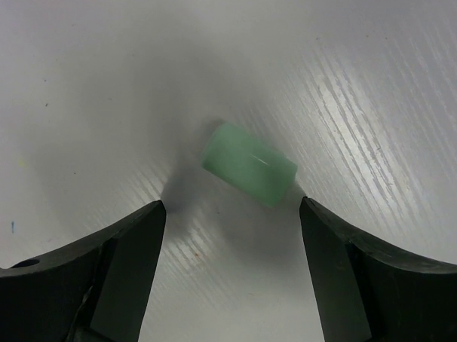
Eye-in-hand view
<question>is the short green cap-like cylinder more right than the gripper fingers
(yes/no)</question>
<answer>yes</answer>
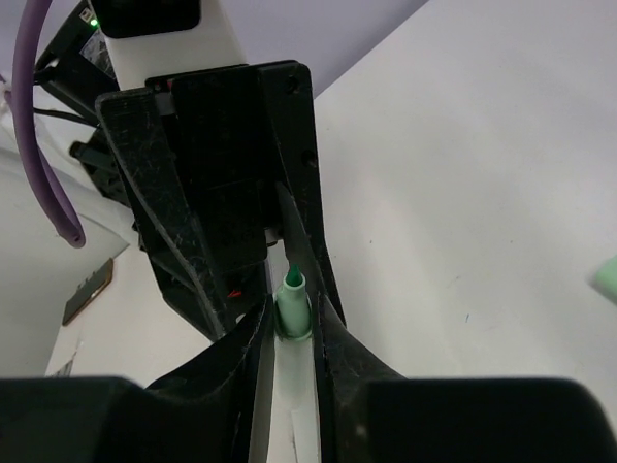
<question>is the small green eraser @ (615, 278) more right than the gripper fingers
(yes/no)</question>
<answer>yes</answer>
